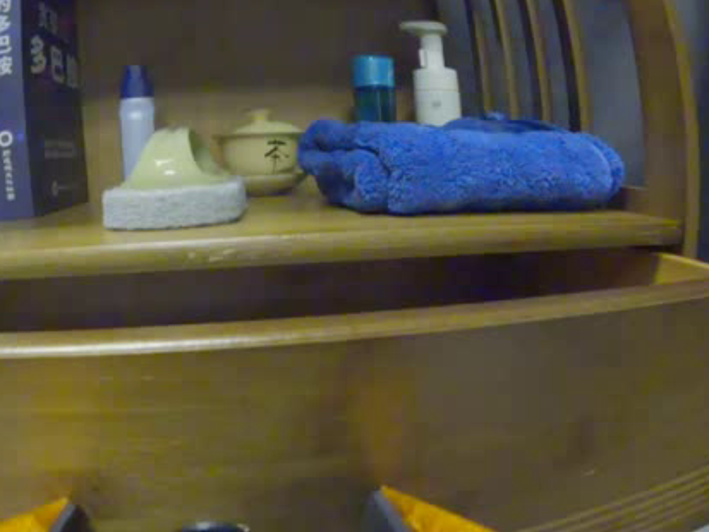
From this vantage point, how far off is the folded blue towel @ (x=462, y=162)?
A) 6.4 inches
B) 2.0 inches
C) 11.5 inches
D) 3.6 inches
C
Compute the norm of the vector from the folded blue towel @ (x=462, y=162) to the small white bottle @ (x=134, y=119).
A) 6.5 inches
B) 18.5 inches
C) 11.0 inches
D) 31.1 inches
C
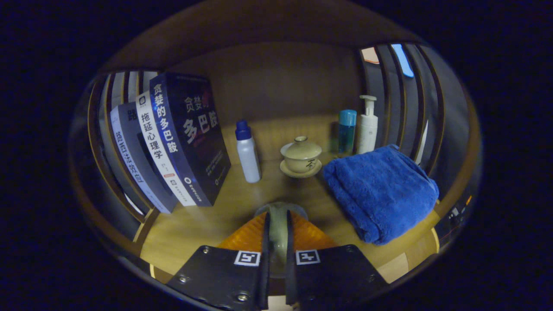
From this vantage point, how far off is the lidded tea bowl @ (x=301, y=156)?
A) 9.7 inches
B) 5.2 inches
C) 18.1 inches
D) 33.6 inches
A
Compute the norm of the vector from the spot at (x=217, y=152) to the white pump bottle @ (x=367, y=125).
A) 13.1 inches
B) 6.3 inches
A
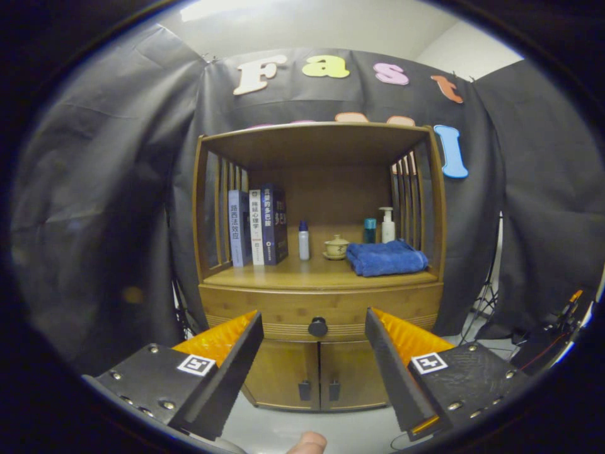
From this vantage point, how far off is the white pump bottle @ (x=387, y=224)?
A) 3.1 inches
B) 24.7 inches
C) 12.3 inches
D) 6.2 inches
B
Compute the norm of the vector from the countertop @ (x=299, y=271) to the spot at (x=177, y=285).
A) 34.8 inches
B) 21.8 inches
B
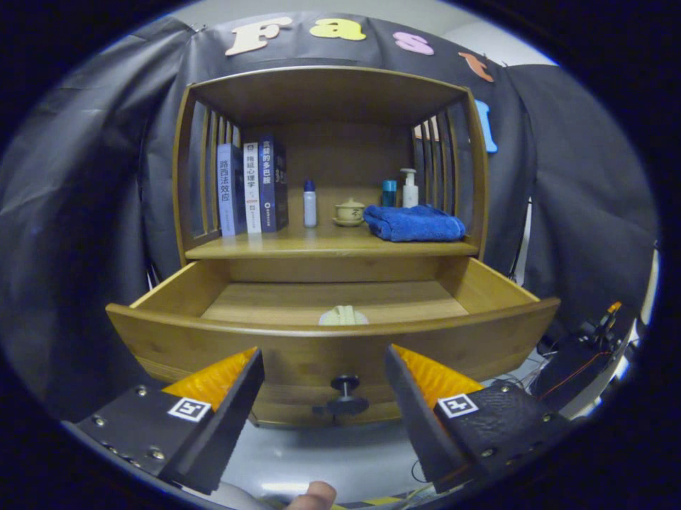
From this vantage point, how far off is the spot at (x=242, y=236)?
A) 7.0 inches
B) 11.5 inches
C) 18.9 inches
C
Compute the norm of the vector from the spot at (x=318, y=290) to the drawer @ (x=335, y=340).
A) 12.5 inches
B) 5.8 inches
A
